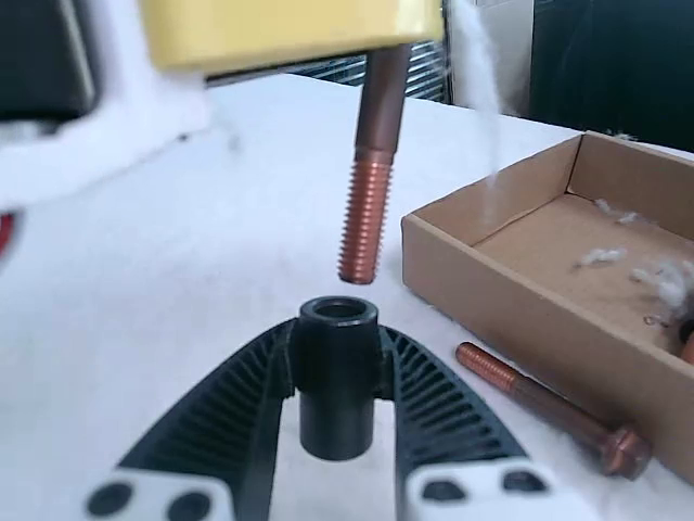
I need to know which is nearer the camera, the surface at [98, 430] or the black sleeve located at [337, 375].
The black sleeve located at [337, 375].
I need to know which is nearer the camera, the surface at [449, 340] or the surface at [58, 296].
The surface at [449, 340].
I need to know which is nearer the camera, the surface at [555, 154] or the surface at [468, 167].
The surface at [555, 154].
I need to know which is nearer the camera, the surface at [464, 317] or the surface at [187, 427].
The surface at [187, 427].
